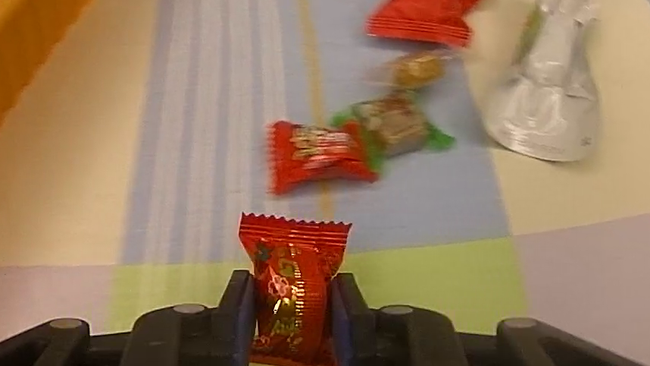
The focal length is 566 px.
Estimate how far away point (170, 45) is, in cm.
26.7
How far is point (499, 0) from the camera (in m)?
0.29
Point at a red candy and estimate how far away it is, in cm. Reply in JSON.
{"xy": [293, 290], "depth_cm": 15.1}
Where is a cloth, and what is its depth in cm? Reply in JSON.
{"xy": [614, 275], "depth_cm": 19.3}
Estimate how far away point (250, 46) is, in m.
0.27
